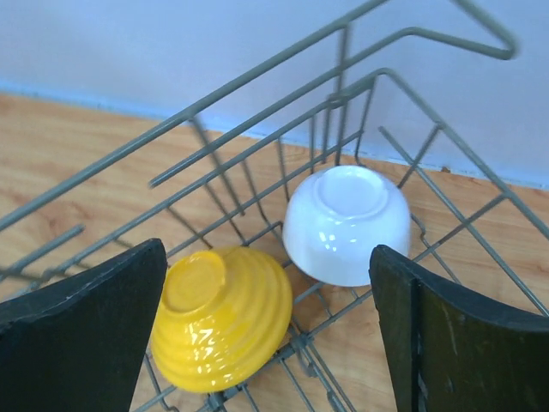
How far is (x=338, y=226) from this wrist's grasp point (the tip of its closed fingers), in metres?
0.13

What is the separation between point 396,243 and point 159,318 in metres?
0.18

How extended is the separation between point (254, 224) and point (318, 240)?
0.478 feet

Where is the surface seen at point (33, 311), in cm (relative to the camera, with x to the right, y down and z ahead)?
(-5.1, 2.2, 7.9)

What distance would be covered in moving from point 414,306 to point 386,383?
283 millimetres

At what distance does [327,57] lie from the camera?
1.043 ft

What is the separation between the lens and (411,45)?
28.7cm

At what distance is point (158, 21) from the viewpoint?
0.33 metres

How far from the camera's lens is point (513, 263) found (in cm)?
36.8

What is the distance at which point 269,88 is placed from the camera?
37.7 cm

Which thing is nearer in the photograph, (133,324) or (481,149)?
(133,324)

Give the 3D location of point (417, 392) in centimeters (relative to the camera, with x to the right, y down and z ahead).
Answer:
(3.8, 4.9, 9.6)

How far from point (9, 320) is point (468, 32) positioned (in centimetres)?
31.0

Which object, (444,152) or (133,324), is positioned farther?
(444,152)

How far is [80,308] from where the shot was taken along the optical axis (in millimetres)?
89

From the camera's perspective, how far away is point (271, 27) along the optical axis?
0.30m

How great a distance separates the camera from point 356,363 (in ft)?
1.13

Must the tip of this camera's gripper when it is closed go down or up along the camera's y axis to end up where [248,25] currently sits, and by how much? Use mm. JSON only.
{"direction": "up", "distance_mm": 168}

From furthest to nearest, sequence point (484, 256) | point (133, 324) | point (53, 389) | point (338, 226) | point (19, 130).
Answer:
1. point (19, 130)
2. point (484, 256)
3. point (338, 226)
4. point (133, 324)
5. point (53, 389)

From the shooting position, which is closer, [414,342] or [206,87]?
[414,342]

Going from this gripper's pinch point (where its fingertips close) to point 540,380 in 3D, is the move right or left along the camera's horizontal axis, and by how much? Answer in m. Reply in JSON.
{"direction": "right", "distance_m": 0.042}

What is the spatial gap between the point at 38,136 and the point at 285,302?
0.39m

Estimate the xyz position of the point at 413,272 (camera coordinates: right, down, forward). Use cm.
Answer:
(4.0, 1.9, 10.4)

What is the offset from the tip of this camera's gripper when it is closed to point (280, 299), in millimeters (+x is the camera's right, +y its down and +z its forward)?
(8, 55, 132)

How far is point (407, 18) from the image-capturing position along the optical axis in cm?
26.5

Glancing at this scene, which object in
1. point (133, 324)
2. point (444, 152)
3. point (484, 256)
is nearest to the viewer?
point (133, 324)

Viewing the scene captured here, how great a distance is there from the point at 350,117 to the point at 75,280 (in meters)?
0.34
